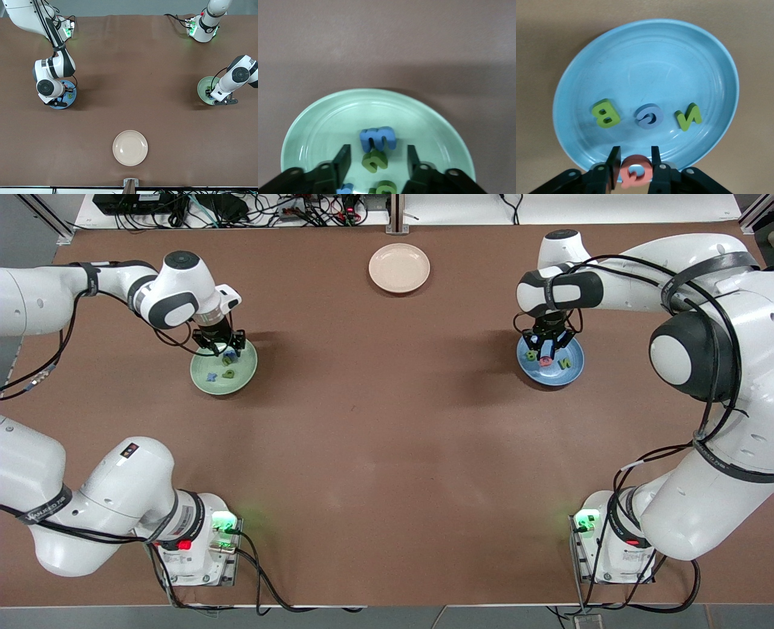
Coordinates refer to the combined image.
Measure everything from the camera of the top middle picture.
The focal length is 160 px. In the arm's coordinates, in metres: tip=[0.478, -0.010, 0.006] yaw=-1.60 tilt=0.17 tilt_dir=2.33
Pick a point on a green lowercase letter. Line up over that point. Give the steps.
Green lowercase letter: pixel (375, 160)
Where the gripper would land: (378, 158)
Gap right in the image: about -0.003 m
Gap up in the image: about -0.002 m
Image right, in the arm's axes = (cos(yaw), sin(yaw)) = (cos(-1.60), sin(-1.60)) = (-0.029, -1.000)
Image up, in the arm's axes = (-sin(yaw), cos(yaw)) = (1.000, -0.029)
Move = gap right * image right + gap up * image up = -0.003 * (-0.029, -1.000) + (-0.002) * (1.000, -0.029) = (-0.002, 0.003) m
Target = tip + move = (0.478, -0.010) + (-0.002, 0.003) = (0.476, -0.007) m
Distance to move = sqrt((-0.002)^2 + 0.003^2) = 0.004 m
Lined up before the move (within 0.02 m)? 0.004 < 0.02, so yes
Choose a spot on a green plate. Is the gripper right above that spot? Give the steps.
Green plate: pixel (311, 122)
Where the gripper would land: (378, 158)
Gap right in the image: about -0.072 m
Gap up in the image: about 0.038 m
Image right, in the arm's axes = (cos(yaw), sin(yaw)) = (cos(-1.60), sin(-1.60)) = (-0.029, -1.000)
Image up, in the arm's axes = (-sin(yaw), cos(yaw)) = (1.000, -0.029)
Move = gap right * image right + gap up * image up = -0.072 * (-0.029, -1.000) + 0.038 * (1.000, -0.029) = (0.040, 0.071) m
Target = tip + move = (0.478, -0.010) + (0.040, 0.071) = (0.518, 0.061) m
Distance to move = sqrt(0.040^2 + 0.071^2) = 0.081 m
Lined up (within 0.02 m)? 0.081 >= 0.02, so no
